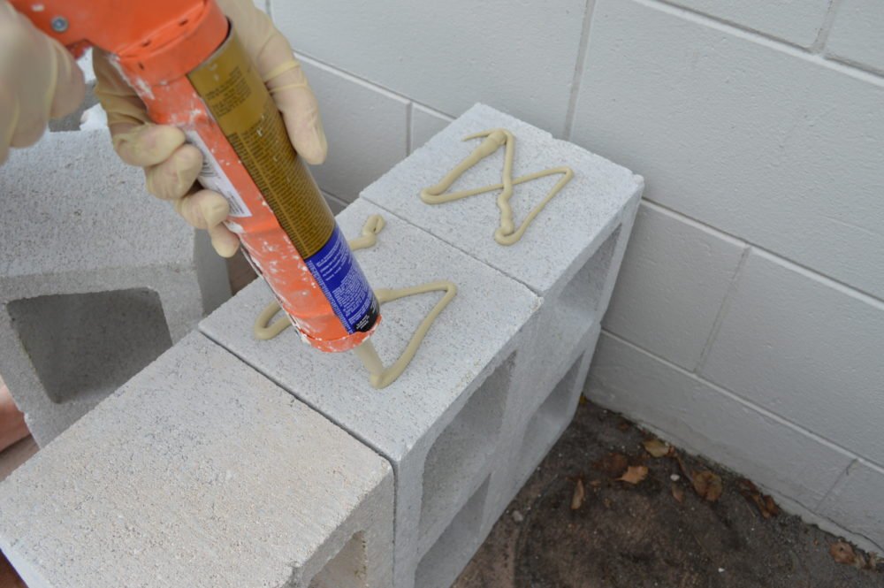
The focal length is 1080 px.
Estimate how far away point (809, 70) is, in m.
0.78
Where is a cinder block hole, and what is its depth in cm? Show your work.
Position in the image: (463, 448)
Endpoints: (421, 535), (513, 355)
Apparent size = √((513 - 421)² + (535 - 355)²) = 202 px
Actual size ≈ 15.9 cm
Depth = focal length × actual size / apparent size = 1080 × 15.9 / 202 = 85.0 cm
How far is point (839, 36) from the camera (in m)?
0.76
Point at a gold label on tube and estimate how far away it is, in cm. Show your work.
Position in the image: (263, 144)
Endpoints: (214, 54), (320, 247)
Apparent size = √((320 - 214)² + (247 - 54)²) = 220 px
Actual size ≈ 12.1 cm
Depth = focal length × actual size / apparent size = 1080 × 12.1 / 220 = 59.4 cm
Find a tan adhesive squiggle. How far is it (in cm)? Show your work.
Position in the image: (384, 295)
Endpoints: (253, 329), (456, 294)
Apparent size = √((456 - 253)² + (329 - 294)²) = 206 px
Actual size ≈ 14.4 cm
Depth = focal length × actual size / apparent size = 1080 × 14.4 / 206 = 75.5 cm
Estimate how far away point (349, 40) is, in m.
1.04
